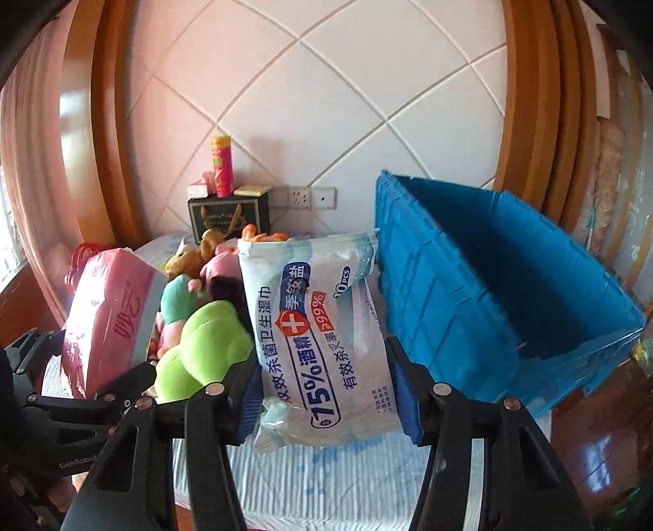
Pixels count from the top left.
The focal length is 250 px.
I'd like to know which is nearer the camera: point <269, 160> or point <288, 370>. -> point <288, 370>
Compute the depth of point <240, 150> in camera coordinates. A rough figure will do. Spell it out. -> seven hundred eighty millimetres
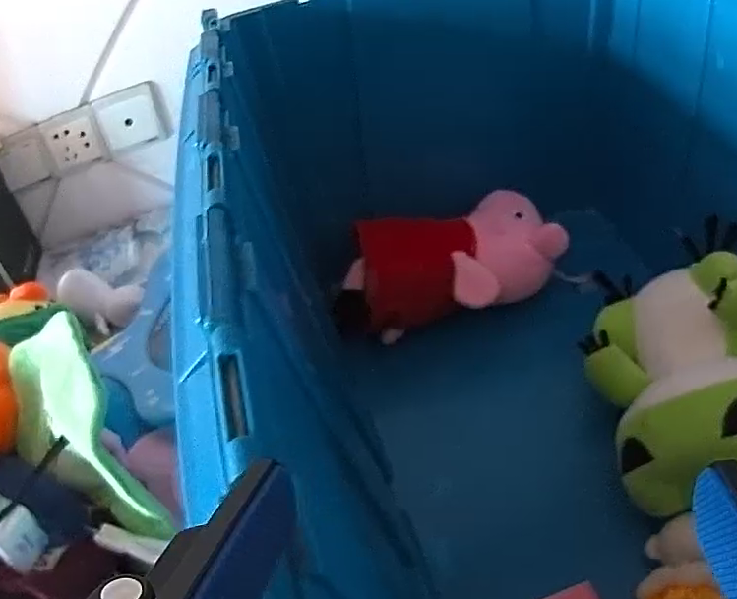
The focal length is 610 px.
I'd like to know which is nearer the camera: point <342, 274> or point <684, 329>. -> point <684, 329>
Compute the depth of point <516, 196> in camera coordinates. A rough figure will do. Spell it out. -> five hundred seventy-four millimetres
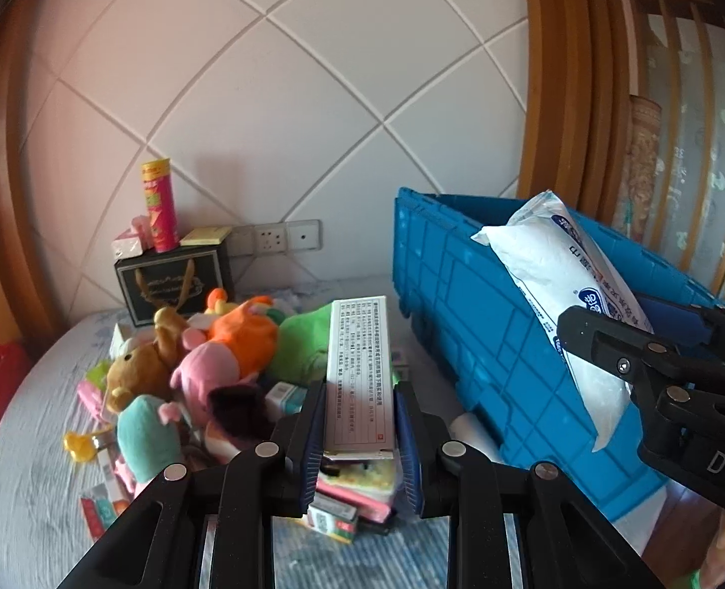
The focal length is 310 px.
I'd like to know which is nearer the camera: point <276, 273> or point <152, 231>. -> point <152, 231>
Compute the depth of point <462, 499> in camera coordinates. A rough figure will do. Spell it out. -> fifty-five millimetres
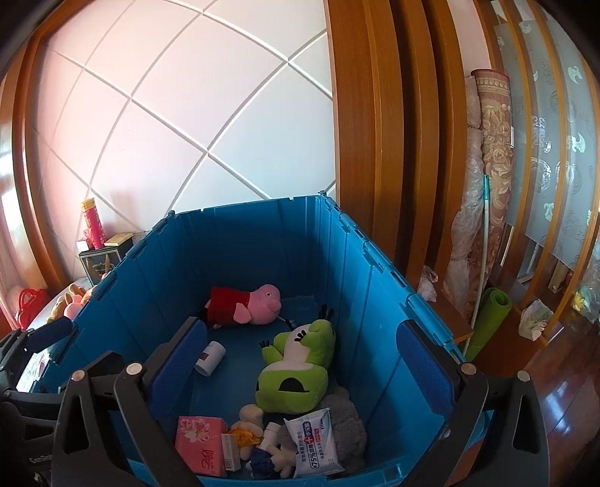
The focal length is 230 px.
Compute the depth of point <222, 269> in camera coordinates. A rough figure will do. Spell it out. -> five hundred three millimetres
